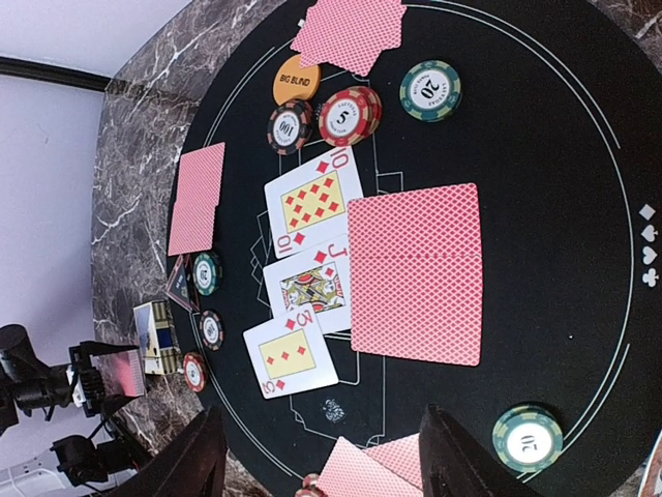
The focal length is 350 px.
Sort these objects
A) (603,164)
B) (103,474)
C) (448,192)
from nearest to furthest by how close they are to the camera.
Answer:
(603,164), (448,192), (103,474)

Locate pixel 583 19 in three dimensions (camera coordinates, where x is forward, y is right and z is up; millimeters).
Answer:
(134, 150, 131)

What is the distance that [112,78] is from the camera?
66.2 centimetres

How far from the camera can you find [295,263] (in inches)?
10.54

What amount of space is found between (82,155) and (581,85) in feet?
2.784

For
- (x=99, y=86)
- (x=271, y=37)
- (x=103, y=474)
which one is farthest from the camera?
(x=99, y=86)

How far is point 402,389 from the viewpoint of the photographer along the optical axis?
0.211 metres

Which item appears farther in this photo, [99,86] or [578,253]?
[99,86]

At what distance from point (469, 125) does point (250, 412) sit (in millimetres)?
297

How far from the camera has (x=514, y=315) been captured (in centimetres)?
17.0

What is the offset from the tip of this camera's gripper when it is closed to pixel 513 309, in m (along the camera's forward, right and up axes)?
(0.077, 0.104, 0.020)

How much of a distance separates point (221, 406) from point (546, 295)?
31.4 cm

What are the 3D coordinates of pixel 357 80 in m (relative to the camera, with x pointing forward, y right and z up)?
(0.233, 0.026, 0.120)

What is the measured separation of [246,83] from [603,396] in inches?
14.41

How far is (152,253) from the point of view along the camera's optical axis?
432mm

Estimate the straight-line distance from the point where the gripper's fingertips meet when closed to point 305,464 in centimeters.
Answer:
21.4

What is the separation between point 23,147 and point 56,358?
45.6 centimetres

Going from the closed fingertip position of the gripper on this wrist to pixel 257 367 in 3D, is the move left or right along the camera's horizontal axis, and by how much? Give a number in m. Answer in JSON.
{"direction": "left", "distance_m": 0.057}

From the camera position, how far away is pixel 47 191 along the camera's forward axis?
58.9 cm

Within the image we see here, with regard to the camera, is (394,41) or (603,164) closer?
(603,164)

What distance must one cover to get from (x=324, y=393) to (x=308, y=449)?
6.0 centimetres

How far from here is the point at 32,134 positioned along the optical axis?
551mm

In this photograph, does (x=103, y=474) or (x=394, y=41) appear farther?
(x=103, y=474)

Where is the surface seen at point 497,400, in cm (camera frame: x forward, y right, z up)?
(17.3, 10.0, -8.6)

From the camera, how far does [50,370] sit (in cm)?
37.4

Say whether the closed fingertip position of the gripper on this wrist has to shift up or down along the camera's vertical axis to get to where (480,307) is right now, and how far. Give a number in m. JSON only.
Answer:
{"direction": "up", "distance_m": 0.020}

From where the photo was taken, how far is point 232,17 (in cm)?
33.3
